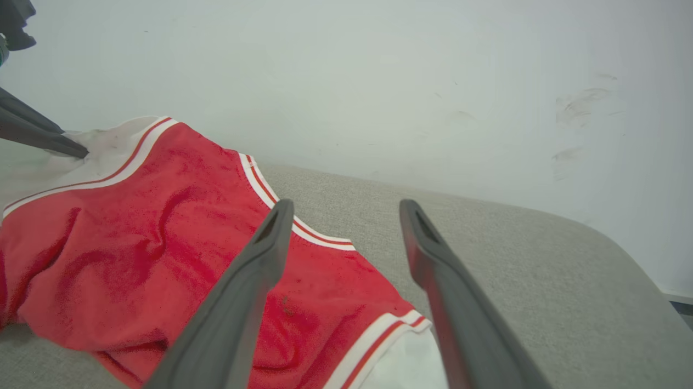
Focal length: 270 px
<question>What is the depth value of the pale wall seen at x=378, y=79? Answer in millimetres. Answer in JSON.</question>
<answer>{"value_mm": 493}</answer>
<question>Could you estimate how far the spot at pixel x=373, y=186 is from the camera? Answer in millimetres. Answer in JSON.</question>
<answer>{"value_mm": 387}</answer>
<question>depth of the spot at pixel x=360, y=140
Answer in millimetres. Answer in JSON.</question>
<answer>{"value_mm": 566}</answer>
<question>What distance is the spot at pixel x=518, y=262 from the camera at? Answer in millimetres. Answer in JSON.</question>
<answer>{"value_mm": 282}</answer>
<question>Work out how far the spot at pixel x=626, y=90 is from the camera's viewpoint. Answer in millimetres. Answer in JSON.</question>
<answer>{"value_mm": 418}</answer>
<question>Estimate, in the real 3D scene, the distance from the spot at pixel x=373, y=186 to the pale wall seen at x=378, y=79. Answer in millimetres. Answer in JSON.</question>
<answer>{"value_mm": 230}</answer>
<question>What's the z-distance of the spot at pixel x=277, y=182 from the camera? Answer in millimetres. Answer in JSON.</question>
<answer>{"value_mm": 363}</answer>
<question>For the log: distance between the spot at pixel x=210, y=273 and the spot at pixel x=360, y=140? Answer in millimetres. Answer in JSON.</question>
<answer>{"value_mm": 423}</answer>
